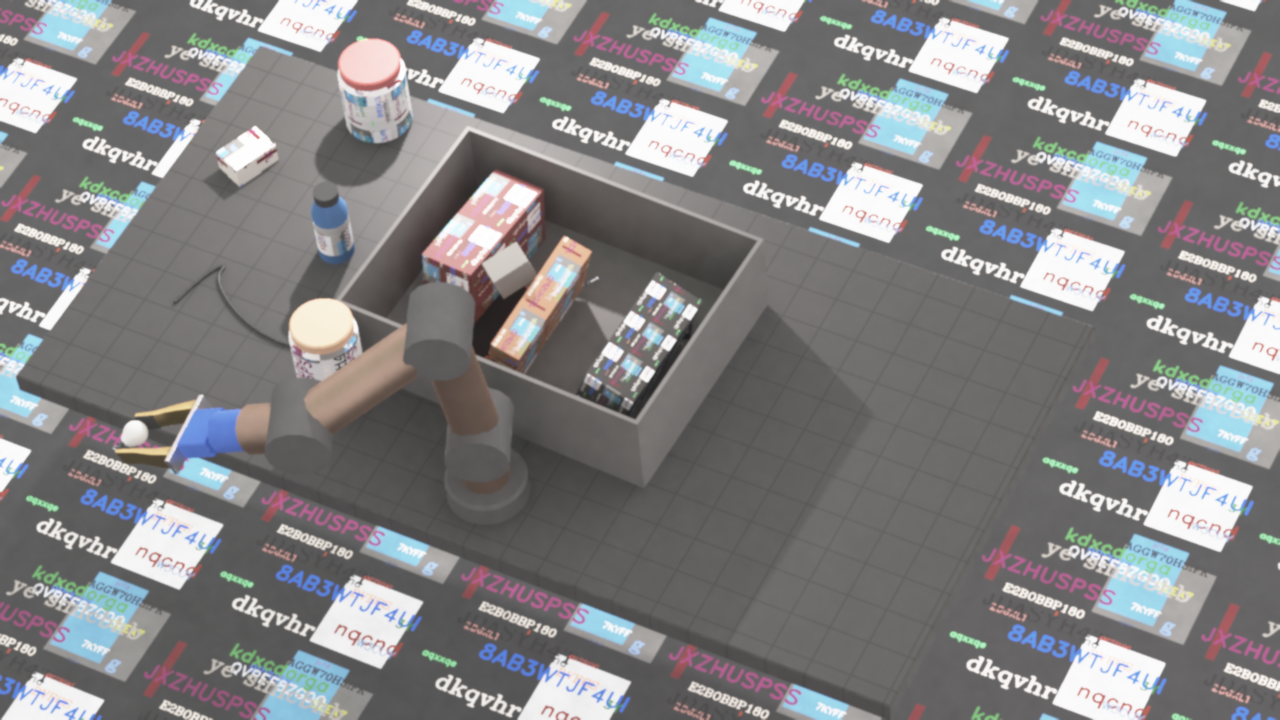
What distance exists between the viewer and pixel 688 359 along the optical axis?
4.370 meters

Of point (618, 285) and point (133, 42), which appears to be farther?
point (133, 42)

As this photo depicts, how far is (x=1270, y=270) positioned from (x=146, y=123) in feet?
5.474

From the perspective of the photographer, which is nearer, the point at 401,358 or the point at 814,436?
the point at 401,358

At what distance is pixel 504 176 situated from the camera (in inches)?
180.20

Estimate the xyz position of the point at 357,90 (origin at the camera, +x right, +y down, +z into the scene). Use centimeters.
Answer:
(-34.3, -32.7, 467.2)

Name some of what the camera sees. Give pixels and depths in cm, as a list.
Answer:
- bulb (132, 435): 433.7 cm

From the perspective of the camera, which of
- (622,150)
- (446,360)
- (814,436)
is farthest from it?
(622,150)

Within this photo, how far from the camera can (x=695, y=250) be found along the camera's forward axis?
178.33 inches

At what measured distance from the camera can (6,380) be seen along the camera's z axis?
214.67 inches

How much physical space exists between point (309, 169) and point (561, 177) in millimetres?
353

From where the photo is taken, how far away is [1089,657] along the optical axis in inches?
198.66

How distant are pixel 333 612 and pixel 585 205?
2.827 feet

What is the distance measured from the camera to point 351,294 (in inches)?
175.45

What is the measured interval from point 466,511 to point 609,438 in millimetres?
182

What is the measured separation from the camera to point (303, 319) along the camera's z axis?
4.395 metres

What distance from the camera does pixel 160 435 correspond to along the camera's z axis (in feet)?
14.753

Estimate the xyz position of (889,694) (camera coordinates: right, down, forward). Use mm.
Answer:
(272, 364, 4197)
